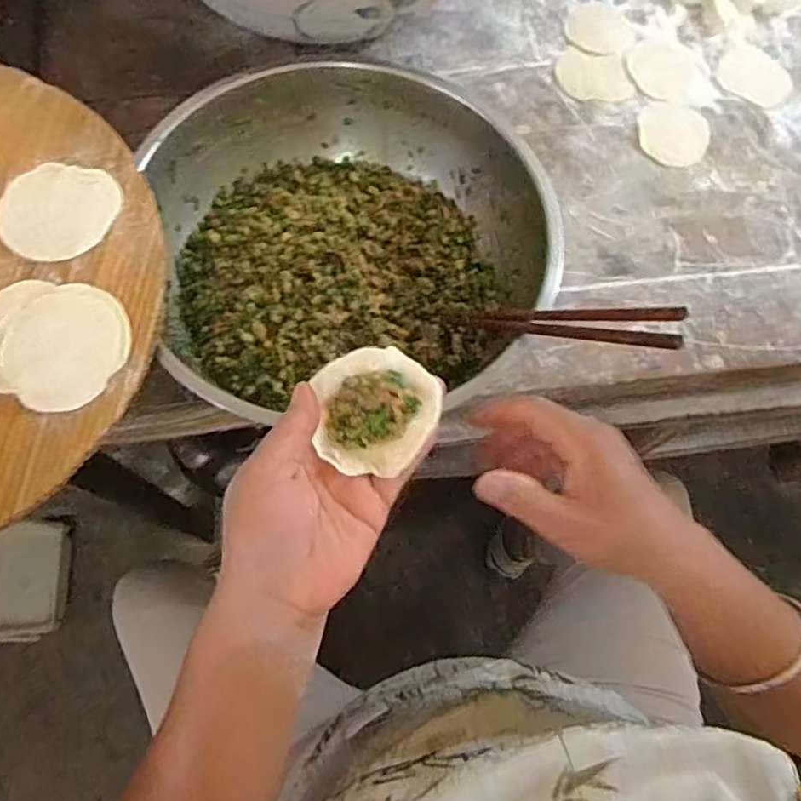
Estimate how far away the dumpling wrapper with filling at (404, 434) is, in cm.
33.8
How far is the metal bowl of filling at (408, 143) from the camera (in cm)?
49.3
